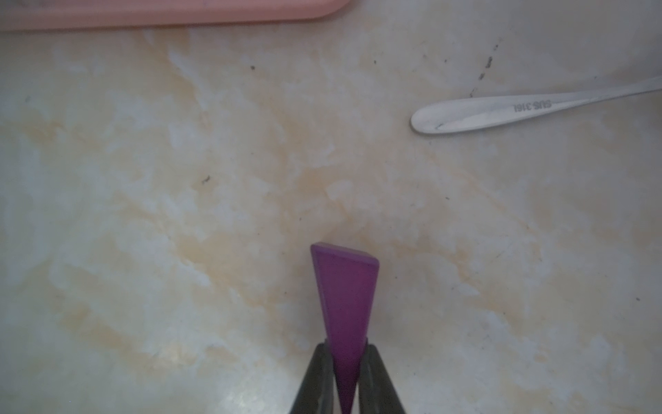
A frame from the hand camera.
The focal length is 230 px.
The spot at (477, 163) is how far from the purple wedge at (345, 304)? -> about 93mm
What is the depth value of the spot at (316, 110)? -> about 113mm
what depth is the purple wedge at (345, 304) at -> about 88mm
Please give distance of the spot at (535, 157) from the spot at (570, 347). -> about 92mm
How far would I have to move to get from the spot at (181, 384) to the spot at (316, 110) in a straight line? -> about 135mm
